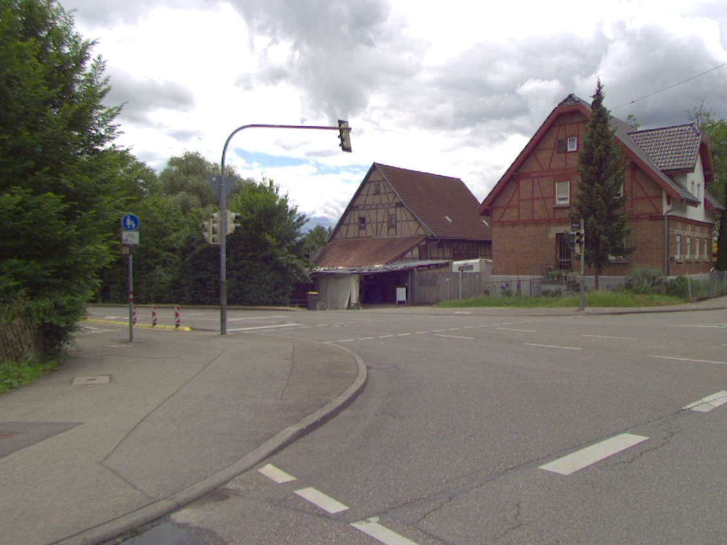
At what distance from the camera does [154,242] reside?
164ft

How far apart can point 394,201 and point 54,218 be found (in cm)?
4182

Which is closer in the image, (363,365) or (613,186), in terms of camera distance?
(363,365)

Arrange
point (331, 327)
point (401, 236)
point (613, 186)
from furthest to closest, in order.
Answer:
point (401, 236) → point (613, 186) → point (331, 327)

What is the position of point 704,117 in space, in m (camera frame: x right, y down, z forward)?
(23.41, -10.27, 43.21)

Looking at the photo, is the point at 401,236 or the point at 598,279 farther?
the point at 401,236

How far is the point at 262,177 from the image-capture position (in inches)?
1531

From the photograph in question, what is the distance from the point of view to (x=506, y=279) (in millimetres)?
35686

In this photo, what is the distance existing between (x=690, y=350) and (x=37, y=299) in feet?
38.9

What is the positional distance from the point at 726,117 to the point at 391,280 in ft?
79.5

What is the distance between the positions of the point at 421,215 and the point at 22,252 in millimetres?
41439

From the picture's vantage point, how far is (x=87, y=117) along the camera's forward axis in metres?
11.9

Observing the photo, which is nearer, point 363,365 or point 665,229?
point 363,365

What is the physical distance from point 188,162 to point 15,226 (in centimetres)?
7195

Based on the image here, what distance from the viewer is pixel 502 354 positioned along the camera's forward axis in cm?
1172

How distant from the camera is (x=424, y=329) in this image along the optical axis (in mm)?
17473

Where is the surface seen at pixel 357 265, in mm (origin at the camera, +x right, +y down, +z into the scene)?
(-422, -446, 45014)

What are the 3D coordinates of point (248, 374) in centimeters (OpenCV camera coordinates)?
(-159, 137, 884)

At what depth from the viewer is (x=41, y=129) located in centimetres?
1124

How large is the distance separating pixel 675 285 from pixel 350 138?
1628 cm

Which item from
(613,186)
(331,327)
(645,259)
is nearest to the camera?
(331,327)

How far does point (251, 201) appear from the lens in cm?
3773

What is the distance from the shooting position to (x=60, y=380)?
29.9ft
